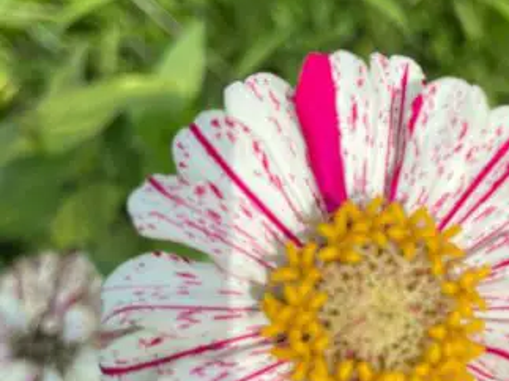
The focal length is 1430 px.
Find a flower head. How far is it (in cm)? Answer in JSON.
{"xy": [367, 321], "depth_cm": 18.4}
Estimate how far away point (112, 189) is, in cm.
24.9
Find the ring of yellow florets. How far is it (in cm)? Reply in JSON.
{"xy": [377, 314], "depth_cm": 18.4}
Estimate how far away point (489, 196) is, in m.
0.180
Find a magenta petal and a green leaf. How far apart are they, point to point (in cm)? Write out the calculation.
Magenta petal: at (322, 128), depth ≈ 17.6 cm
Green leaf: at (87, 110), depth ≈ 23.2 cm
Difference across the image ≈ 4.1 cm
Depth difference = 23.2 − 17.6 = 5.6 cm
Total distance = √(difference across the image² + depth difference²) = √(4.1² + 5.6²) = 6.9 cm
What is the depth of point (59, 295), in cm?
24.4
